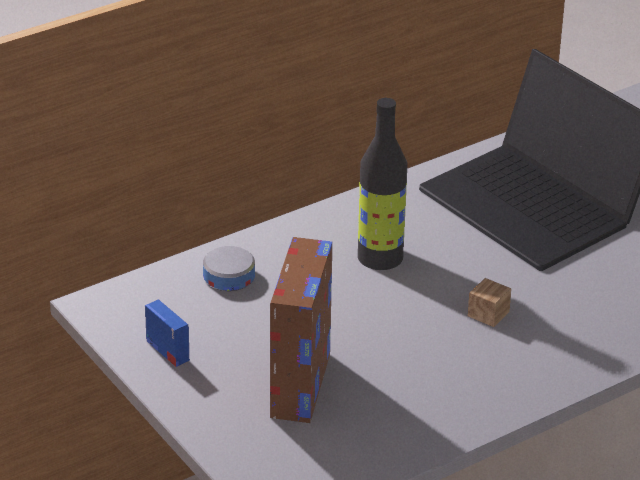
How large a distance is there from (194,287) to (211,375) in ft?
0.740

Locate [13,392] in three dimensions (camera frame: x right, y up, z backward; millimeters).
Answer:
(-572, -285, -3779)

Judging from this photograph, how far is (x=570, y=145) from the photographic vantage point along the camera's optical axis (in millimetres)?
3507

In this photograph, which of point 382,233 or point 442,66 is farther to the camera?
point 442,66

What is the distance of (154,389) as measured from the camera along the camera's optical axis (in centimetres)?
308.2

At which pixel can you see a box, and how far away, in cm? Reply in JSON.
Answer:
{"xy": [300, 329], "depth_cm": 292.1}

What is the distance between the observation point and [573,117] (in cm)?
349.5

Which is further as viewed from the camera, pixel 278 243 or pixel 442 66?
pixel 442 66

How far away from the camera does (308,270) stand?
2968 millimetres

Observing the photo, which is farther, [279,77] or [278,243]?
[279,77]

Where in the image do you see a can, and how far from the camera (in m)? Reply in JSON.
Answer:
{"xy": [229, 268], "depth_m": 3.275}

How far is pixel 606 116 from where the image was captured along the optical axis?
3.442 metres

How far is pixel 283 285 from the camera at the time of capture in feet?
9.638

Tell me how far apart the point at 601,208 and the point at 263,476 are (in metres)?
0.875

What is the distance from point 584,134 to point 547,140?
3.34 inches

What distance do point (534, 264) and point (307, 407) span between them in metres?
0.542

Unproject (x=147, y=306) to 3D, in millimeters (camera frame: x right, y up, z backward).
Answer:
(-267, -103, -3130)

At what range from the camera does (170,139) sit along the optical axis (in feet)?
12.083

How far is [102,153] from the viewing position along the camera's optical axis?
3.608 meters
